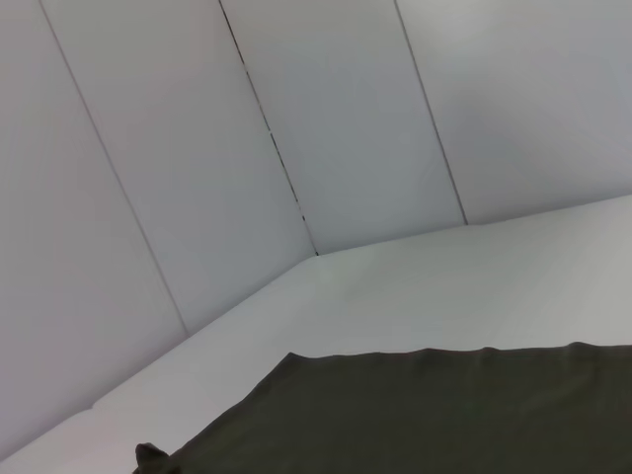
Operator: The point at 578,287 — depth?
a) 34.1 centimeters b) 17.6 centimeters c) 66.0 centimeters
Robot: c) 66.0 centimeters
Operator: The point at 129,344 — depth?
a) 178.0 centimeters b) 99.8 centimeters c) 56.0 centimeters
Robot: b) 99.8 centimeters
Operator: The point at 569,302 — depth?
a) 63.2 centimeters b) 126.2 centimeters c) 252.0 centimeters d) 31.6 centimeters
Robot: a) 63.2 centimeters
